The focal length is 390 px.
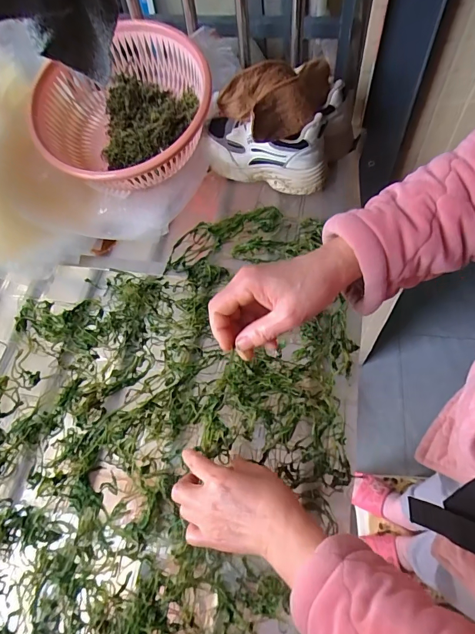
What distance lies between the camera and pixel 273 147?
0.60m

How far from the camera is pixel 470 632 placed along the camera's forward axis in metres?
0.27

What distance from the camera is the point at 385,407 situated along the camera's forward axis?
1.64 meters

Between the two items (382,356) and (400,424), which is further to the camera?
(382,356)

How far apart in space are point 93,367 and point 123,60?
504mm

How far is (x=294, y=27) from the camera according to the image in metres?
0.69

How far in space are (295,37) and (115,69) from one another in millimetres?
333

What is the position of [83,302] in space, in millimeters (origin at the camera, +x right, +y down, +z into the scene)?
(-227, -22, 575)

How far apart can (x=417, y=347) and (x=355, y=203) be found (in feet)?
4.41

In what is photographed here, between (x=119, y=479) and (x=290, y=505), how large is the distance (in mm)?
227

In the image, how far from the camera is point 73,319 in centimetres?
56.2

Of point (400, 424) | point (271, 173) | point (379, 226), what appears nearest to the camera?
point (379, 226)

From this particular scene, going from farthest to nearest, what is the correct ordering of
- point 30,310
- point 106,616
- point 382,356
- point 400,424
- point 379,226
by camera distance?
1. point 382,356
2. point 400,424
3. point 30,310
4. point 106,616
5. point 379,226

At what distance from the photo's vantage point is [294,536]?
323 millimetres

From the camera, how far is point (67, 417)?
49.2 centimetres

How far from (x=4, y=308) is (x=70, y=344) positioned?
14.2 centimetres

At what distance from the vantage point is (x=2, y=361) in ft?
1.78

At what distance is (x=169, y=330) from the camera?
1.801ft

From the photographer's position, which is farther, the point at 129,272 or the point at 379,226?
the point at 129,272

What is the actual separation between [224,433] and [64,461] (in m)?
0.20

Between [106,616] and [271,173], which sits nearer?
[106,616]

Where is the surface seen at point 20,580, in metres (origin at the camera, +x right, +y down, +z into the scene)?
(-0.236, 0.286, 0.422)

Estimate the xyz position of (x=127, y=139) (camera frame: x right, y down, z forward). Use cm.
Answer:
(-17.3, -27.8, 61.0)
